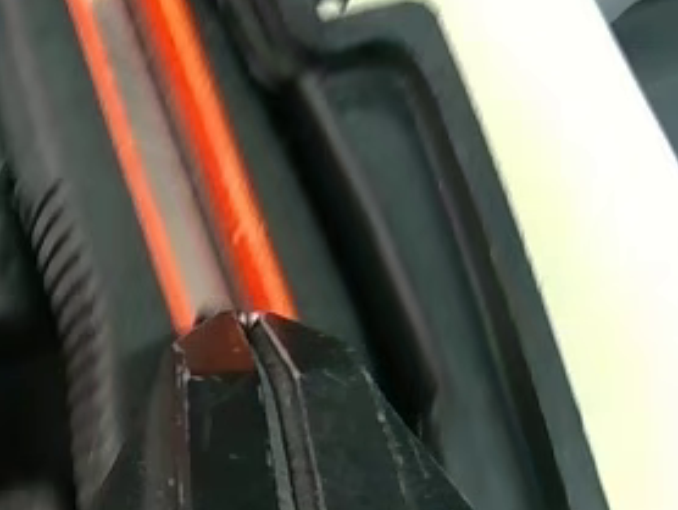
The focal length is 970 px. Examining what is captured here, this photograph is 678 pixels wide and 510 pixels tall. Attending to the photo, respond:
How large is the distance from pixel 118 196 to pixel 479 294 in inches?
1.64

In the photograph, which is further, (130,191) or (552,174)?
(552,174)

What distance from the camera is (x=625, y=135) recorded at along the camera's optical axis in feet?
0.494

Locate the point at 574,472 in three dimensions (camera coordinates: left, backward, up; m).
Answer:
(-0.023, -0.103, -0.022)

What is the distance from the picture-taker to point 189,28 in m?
0.123

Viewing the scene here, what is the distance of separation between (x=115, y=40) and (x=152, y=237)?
0.089ft

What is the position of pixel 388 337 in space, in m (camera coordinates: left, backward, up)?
(-0.005, -0.114, -0.010)

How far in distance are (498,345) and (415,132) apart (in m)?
0.027

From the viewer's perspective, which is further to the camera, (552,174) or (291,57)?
(552,174)

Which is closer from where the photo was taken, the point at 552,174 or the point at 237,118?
the point at 237,118

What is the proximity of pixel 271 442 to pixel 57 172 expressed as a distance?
0.168 feet

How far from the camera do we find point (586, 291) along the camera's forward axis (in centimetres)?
14.0

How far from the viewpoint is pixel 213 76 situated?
0.121 meters

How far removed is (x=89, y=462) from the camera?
100mm

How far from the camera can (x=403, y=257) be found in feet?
0.371

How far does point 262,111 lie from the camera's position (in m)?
0.124

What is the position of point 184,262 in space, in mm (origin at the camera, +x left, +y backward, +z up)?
(17, -107, -1)

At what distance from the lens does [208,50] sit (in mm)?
123

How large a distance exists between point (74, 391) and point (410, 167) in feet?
0.153

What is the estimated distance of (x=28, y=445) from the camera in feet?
0.376

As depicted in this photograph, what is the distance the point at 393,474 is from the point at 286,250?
47 millimetres
